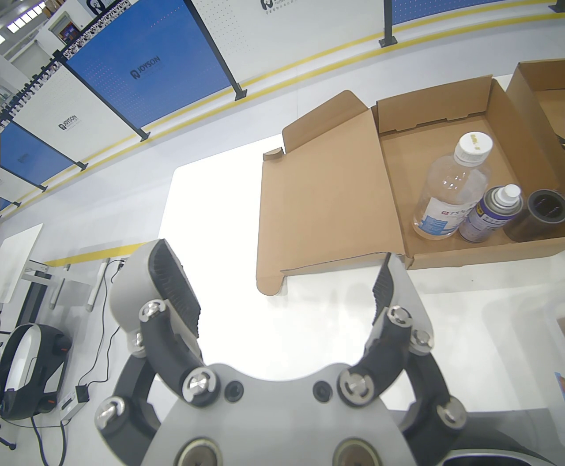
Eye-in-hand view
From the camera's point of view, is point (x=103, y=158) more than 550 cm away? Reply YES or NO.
NO

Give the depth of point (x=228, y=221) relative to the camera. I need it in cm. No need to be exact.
Point (x=228, y=221) has a depth from the camera of 52 cm.

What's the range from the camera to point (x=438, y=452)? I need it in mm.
From where the picture was taken, point (x=438, y=452) is about 52 mm away.

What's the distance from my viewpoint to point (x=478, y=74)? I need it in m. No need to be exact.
The depth of point (x=478, y=74) is 1.29 m.

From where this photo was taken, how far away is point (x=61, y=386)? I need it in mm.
The distance between the lens and point (x=61, y=386) is 1470 mm.

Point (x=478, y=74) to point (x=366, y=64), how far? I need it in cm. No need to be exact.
In the real scene, point (x=478, y=74) and point (x=366, y=64) are separated by 84 cm, point to point.

